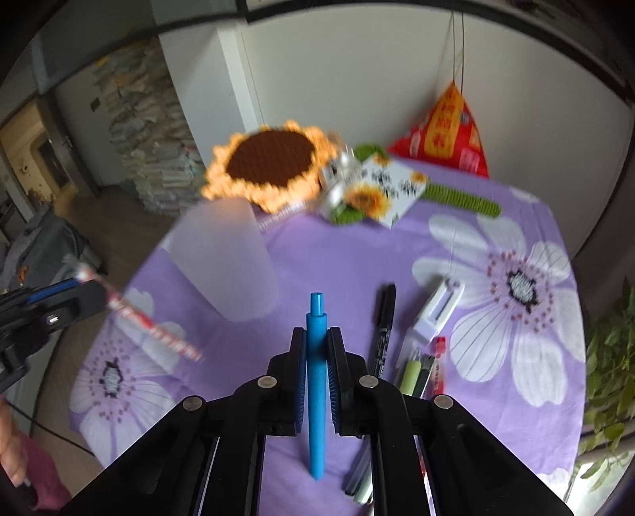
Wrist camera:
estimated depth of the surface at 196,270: 16.2 cm
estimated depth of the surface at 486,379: 15.6 cm
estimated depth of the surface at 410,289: 22.1 cm
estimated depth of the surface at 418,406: 6.9 cm
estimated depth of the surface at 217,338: 21.5 cm
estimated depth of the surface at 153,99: 63.7 cm
